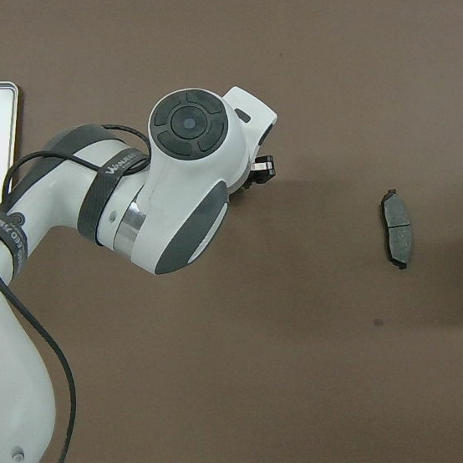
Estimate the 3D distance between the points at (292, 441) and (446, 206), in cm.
41.3
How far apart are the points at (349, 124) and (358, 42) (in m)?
0.13
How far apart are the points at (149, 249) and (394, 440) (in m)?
0.52
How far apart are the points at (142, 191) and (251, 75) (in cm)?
41.6
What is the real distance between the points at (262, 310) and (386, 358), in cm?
19.7
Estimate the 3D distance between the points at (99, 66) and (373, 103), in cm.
43.2
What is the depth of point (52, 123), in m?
0.88
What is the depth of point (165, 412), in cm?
82.6
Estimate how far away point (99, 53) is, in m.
0.90
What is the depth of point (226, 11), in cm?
91.9
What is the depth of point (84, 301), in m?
0.85
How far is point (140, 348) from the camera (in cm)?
84.7
